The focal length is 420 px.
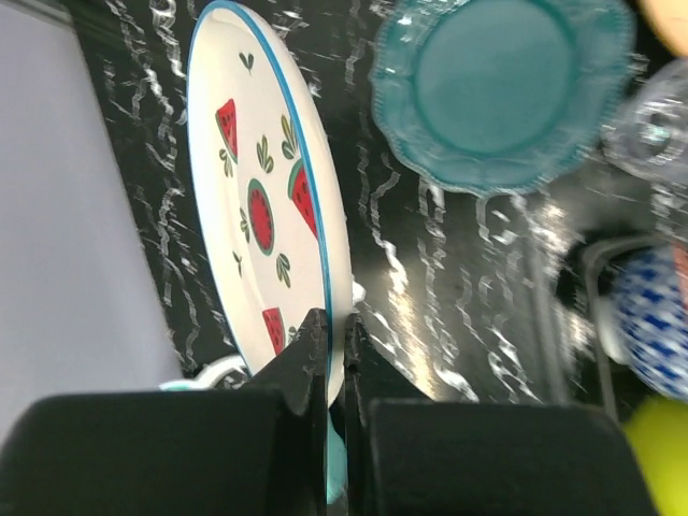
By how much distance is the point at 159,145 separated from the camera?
18.48 inches

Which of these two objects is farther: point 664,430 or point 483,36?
point 483,36

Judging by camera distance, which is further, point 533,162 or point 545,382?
point 545,382

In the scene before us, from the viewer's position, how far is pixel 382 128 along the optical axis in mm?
378

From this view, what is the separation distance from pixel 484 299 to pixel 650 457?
0.570ft

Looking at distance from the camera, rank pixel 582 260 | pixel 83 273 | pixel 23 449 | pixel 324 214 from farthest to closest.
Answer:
pixel 83 273, pixel 582 260, pixel 324 214, pixel 23 449

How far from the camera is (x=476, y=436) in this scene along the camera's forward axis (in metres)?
0.032

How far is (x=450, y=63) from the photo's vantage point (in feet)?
1.226

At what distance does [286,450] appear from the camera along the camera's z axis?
4.7 centimetres

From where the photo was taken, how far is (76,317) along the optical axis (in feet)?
1.394

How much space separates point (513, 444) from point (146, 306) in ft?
1.767

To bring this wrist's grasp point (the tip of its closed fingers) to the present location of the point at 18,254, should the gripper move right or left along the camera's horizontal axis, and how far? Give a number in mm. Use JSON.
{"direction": "left", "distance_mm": 300}

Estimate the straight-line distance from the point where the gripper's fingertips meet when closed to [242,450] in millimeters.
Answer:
118

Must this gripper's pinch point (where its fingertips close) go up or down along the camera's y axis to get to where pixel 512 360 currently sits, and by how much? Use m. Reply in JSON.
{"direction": "down", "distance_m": 0.078}

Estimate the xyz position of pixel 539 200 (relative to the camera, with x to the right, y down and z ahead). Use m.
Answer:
(0.177, -0.056, 0.381)

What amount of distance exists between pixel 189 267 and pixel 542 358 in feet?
1.283

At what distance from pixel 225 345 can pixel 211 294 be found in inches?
2.50

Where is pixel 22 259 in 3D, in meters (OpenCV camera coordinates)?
(-0.300, -0.002, 0.384)

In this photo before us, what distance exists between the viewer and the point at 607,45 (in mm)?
329

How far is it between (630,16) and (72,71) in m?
0.563

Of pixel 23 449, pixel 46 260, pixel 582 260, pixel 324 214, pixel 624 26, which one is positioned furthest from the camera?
pixel 46 260

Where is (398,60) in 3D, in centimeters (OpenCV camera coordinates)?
(4.7, -18.2, 37.7)

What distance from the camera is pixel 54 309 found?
404 millimetres

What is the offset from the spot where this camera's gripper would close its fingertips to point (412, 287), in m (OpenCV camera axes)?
(0.069, 0.007, 0.275)

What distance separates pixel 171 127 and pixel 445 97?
295mm

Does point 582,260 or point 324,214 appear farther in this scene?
point 582,260

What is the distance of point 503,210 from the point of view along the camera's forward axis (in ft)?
1.281
